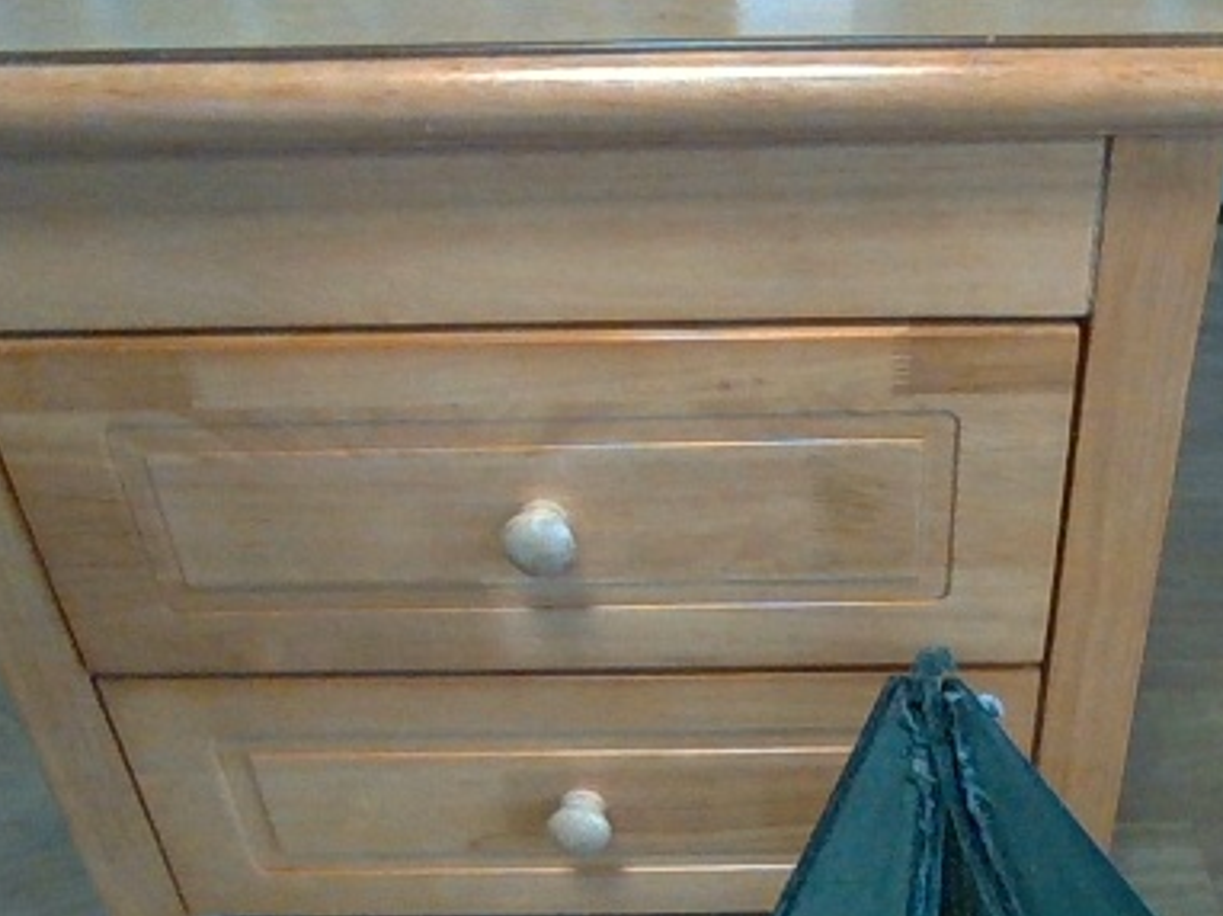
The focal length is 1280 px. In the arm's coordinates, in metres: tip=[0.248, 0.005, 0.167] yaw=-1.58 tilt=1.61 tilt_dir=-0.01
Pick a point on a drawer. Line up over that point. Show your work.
Drawer: pixel (523, 494)
Where the gripper would land: below the picture
Error right in the picture ≈ -0.109 m
Error up in the picture ≈ 0.308 m
Picture right, in the arm's axes = (cos(yaw), sin(yaw)) = (cos(-1.58), sin(-1.58)) = (-0.009, -1.000)
Picture up, in the arm's axes = (-sin(yaw), cos(yaw)) = (1.000, -0.009)
Move = error right × picture right + error up × picture up = -0.109 × (-0.009, -1.000) + 0.308 × (1.000, -0.009) = (0.309, 0.106) m
Target = tip + move = (0.248, 0.005) + (0.309, 0.106) = (0.557, 0.111) m
Length of the move = √(0.309² + 0.106²) = 0.327 m
Lined up before moving (within 0.02 m)? 0.327 ≥ 0.02, so no
